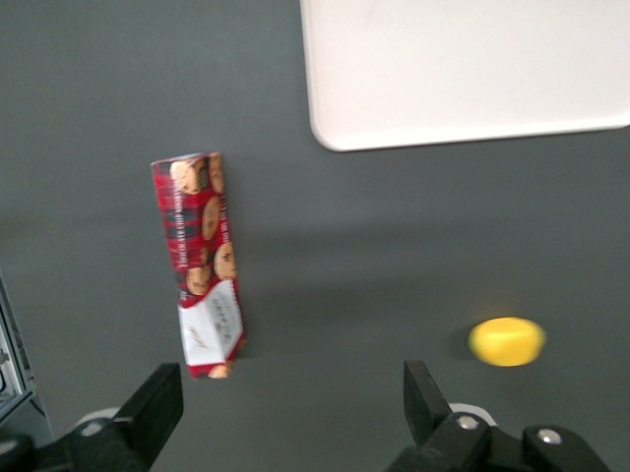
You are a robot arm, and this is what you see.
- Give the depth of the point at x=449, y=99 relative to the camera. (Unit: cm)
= 42.1
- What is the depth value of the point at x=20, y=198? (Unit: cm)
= 44.7
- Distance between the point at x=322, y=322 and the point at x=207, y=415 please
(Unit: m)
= 0.215
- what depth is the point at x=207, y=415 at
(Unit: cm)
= 52.9
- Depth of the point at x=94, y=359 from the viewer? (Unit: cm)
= 50.5
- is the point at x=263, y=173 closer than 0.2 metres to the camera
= no
